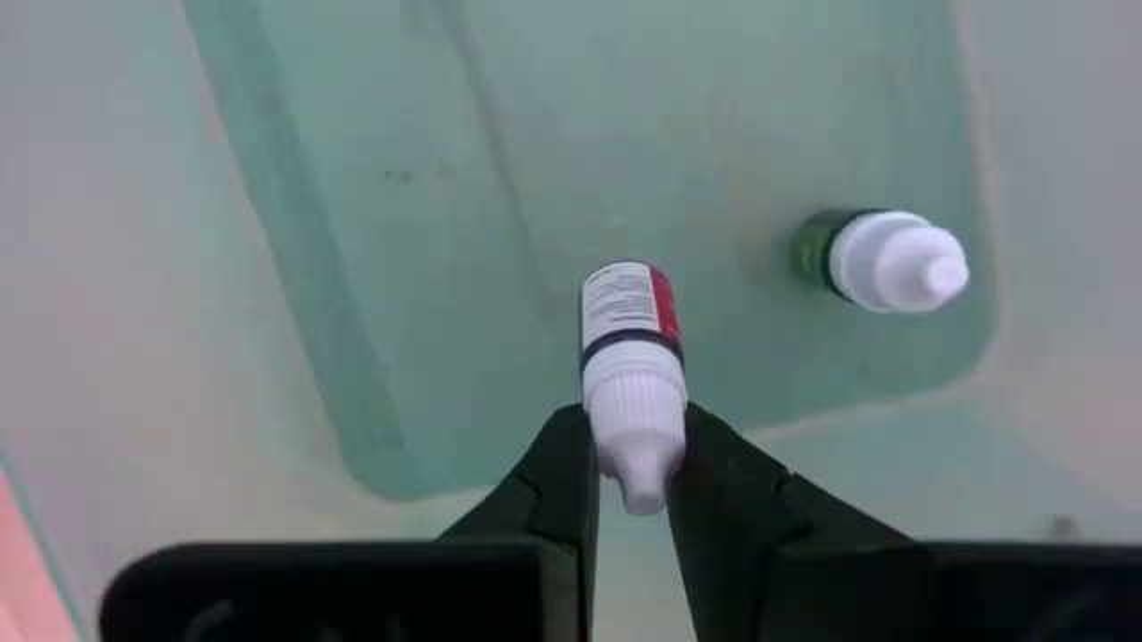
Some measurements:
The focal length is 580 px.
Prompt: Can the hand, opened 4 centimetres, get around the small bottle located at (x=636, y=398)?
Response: Yep.

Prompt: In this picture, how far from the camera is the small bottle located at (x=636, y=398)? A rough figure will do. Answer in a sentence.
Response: Looking through the camera, the small bottle located at (x=636, y=398) is about 9 centimetres away.

